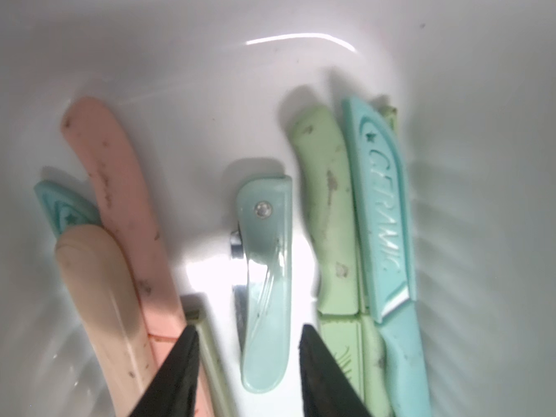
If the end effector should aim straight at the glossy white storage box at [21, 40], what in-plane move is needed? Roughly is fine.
That's 7cm to the left and 9cm up.
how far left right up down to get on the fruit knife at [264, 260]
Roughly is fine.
Shift 1cm to the right and 1cm up.
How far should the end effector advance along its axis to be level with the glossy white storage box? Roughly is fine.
Estimated 4cm.
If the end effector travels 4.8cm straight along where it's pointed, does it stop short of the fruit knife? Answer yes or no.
No.
